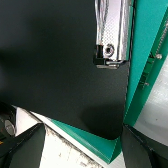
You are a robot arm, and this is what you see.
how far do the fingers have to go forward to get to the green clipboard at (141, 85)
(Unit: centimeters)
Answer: 2.5 cm
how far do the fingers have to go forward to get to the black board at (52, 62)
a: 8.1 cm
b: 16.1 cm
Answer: a
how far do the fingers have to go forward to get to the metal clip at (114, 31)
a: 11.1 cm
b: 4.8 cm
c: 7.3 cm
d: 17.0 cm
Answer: b
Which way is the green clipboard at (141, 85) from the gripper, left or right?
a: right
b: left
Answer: a
